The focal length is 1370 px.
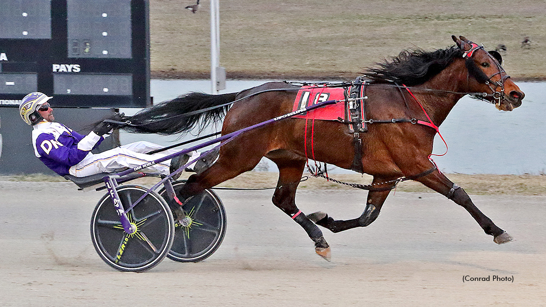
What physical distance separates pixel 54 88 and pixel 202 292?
760 cm

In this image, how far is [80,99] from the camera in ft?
51.5

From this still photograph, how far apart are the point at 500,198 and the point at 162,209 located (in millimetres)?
5946

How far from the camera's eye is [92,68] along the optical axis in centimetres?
1562

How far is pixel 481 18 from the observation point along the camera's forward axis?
1550 inches

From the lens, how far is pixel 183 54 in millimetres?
35750

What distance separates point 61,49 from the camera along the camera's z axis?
15.6 metres

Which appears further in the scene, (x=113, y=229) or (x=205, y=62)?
(x=205, y=62)

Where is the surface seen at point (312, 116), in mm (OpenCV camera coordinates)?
(278, -259, 9742)

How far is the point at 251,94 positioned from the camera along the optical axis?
10211mm

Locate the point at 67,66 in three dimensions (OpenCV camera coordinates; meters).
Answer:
(-2.33, -0.98, 15.61)

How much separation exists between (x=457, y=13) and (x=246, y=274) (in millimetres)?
31569

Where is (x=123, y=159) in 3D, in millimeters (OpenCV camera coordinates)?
(-1038, 43, 9531)

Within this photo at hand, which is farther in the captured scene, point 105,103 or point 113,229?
point 105,103

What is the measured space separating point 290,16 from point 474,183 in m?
24.9

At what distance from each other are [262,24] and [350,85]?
29678 millimetres

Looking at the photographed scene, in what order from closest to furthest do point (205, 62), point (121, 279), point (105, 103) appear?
point (121, 279) < point (105, 103) < point (205, 62)

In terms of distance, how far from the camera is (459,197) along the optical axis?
9.40 metres

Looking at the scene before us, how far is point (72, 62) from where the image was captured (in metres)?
15.6

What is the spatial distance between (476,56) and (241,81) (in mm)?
22081

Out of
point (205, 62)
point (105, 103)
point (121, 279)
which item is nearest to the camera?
point (121, 279)

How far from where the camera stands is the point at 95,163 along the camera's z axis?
9.48 m

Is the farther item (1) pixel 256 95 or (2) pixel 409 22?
(2) pixel 409 22
